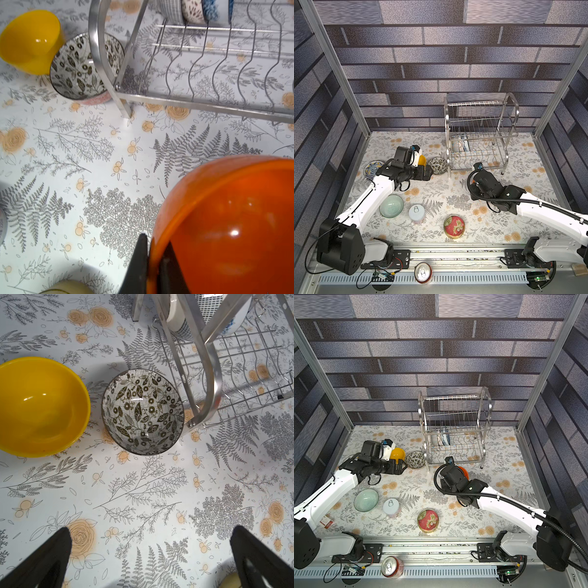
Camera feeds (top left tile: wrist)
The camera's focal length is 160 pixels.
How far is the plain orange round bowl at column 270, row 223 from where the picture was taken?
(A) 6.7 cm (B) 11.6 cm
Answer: B
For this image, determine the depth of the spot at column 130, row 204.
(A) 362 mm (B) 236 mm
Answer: B
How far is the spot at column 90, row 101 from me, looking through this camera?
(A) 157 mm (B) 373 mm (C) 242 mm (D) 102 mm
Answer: C
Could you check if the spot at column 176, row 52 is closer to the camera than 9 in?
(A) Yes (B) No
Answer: B
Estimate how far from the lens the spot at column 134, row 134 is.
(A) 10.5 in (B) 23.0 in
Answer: A
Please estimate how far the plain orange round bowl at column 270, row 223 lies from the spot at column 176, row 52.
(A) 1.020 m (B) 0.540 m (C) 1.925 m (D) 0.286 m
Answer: D
